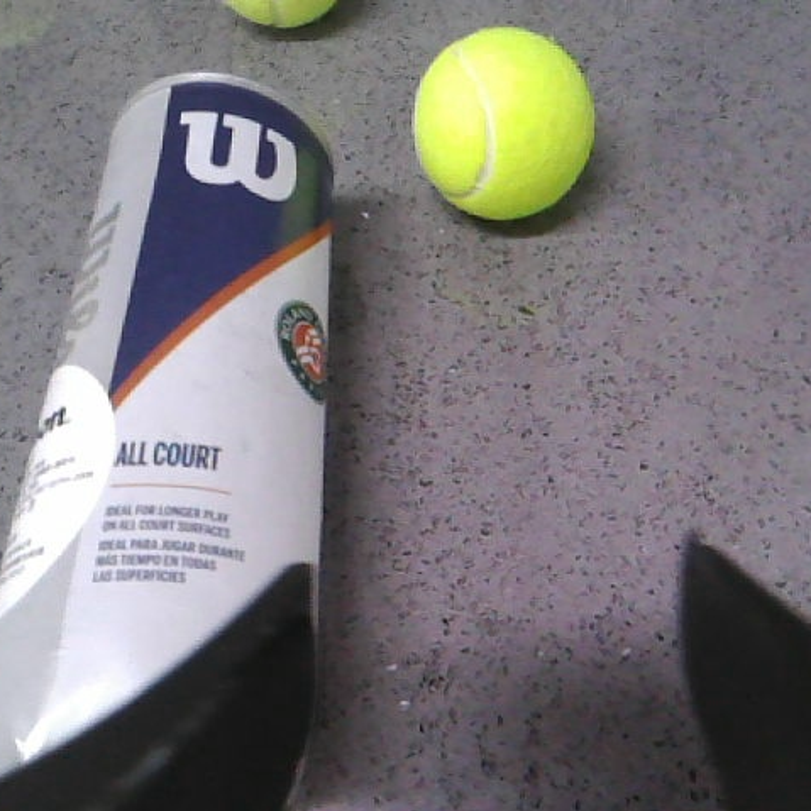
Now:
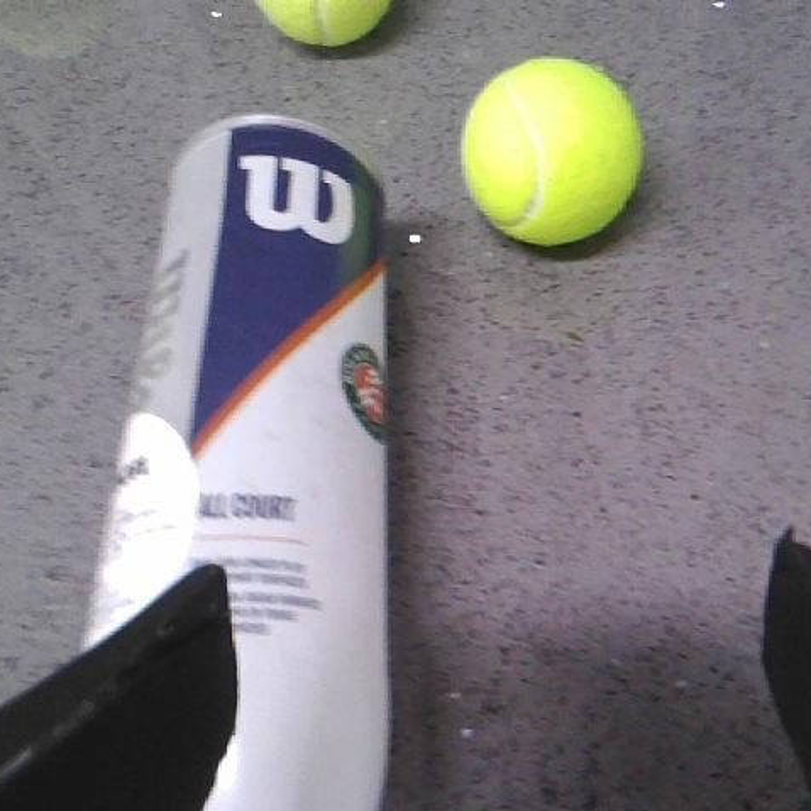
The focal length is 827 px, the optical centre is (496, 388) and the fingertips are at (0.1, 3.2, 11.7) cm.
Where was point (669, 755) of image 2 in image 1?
[613, 724]
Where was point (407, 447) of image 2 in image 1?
[352, 420]
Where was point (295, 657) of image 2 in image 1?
[212, 606]
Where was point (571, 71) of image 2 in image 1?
[523, 42]
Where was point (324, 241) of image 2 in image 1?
[264, 197]
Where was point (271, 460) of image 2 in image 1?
[197, 409]
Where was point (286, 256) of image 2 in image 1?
[224, 209]
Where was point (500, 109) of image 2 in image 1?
[452, 76]
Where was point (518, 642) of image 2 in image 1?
[460, 612]
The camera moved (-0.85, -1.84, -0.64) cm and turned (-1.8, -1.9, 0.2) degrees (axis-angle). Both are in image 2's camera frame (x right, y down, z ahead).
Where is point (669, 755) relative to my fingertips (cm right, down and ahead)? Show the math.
Match in image 1: (613, 724)
Lens distortion: small
Without the rotation = (613, 724) rotated by (1.8, 1.9, -0.2) degrees = (641, 695)
Shift in y = 695 - 755 = -60 px
Pixels from centre = 695 - 388 = 307 px
Depth = (focal length × move down - pixels from centre × move ahead) / shift = (827 × (-1.84) - 307 × (-0.64)) / (-60) = (-1521.68 - (-196.48)) / (-60) = -1325.2 / (-60) = 22.1 cm
Right of the camera = (x - centre x) × depth / focal length = (669 - 496) × 22.1 / 827 = 4.6 cm
Down from the camera = (y - centre y) × depth / focal length = (755 - 388) × 22.1 / 827 = 9.8 cm
Offset = (right, down, depth) - fingertips = (4.6, 9.8, 22.1) - (0.1, 3.2, 11.7) = (4.5, 6.6, 10.4) cm
Would closing now pinch that exact spot? no
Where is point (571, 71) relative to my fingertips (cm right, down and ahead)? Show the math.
Match in image 1: (523, 42)
Lens distortion: small
Without the rotation = (523, 42) rotated by (1.8, 1.9, -0.2) degrees = (550, 10)
Shift in y = 10 - 71 = -61 px
Pixels from centre = 10 - 388 = -378 px
Depth = (focal length × move down - pixels from centre × move ahead) / shift = (827 × (-1.84) - (-378) × (-0.64)) / (-61) = (-1521.68 - 241.92) / (-61) = -1763.6 / (-61) = 28.9 cm
Right of the camera = (x - centre x) × depth / focal length = (571 - 496) × 28.9 / 827 = 2.6 cm
Down from the camera = (y - centre y) × depth / focal length = (71 - 388) × 28.9 / 827 = -11.1 cm
Offset = (right, down, depth) - fingertips = (2.6, -11.1, 28.9) - (0.1, 3.2, 11.7) = (2.5, -14.3, 17.2) cm
Would closing now pinch that exact spot? no
